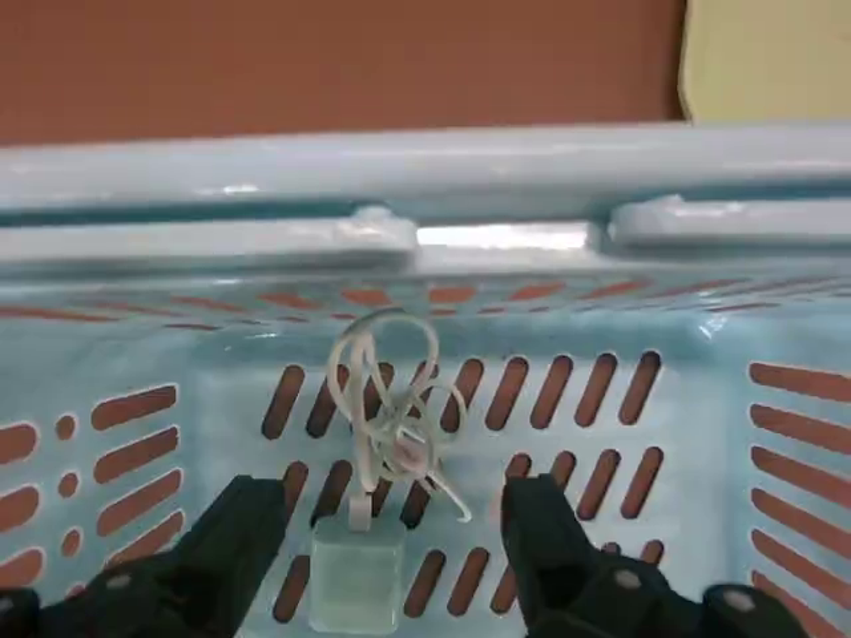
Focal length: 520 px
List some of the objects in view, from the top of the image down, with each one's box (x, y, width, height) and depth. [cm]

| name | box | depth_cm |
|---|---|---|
| yellow object | [679, 0, 172, 122] | 24.4 |
| light blue plastic basket | [0, 126, 851, 512] | 24.7 |

